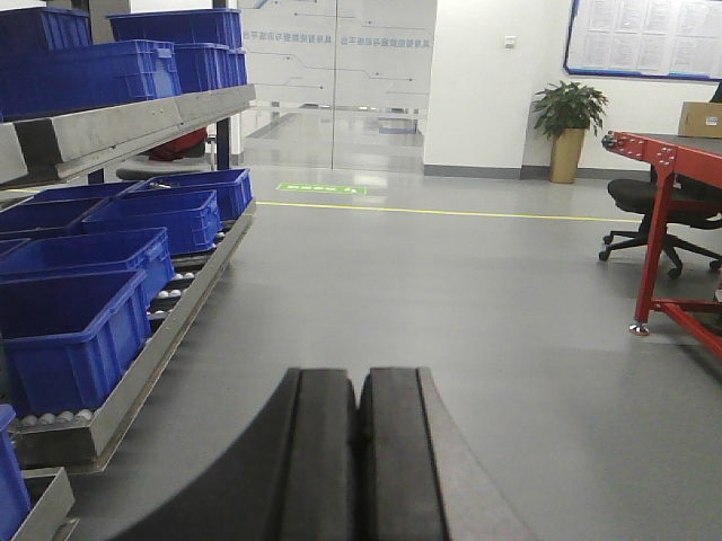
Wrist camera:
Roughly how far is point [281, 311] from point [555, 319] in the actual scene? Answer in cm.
116.2 cm
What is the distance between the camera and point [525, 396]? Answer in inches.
70.4 in
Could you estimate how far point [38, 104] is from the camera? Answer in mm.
1402 mm
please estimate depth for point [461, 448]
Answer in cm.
8.8 cm
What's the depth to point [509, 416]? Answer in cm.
167.3 cm
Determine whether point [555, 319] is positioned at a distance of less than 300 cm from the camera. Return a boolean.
true
